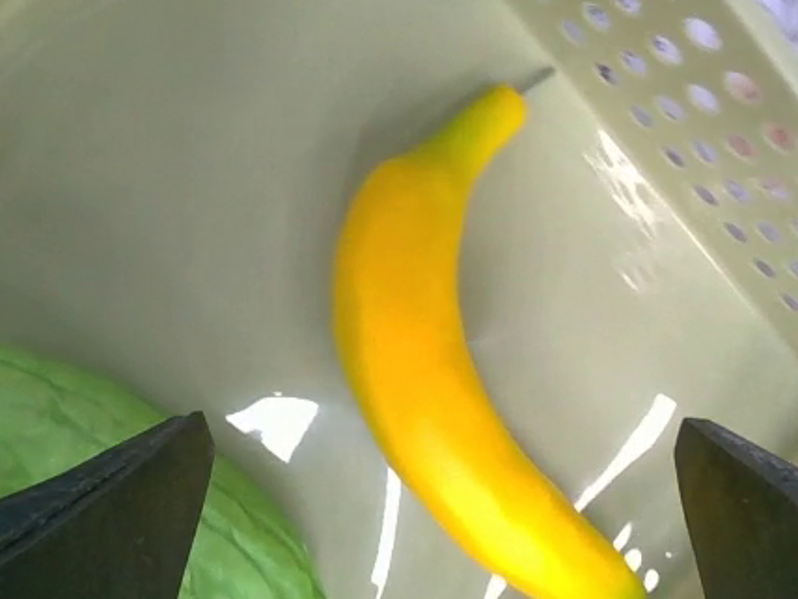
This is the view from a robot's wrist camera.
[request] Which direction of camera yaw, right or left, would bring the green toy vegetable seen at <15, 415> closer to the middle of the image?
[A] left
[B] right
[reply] [A] left
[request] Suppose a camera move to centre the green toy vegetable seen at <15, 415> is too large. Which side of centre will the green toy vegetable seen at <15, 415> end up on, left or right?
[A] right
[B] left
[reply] [A] right
